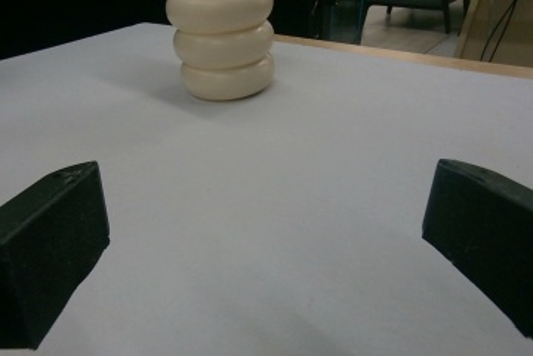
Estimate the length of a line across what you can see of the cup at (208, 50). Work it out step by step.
Physical span: about 9.1 cm
Edge pixels: (175, 50), (268, 50)
Span in pixels = 268 - 175 = 93 px
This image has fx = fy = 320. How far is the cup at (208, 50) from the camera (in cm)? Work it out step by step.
Depth = focal length * physical span / span in pixels = 320 * 9.1 / 93 = 31.3 cm
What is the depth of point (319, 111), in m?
0.30
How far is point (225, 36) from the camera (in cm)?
29.1
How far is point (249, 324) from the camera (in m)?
0.14
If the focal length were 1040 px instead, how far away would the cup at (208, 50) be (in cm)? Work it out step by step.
Depth = focal length * physical span / span in pixels = 1040 * 9.1 / 93 = 101.8 cm
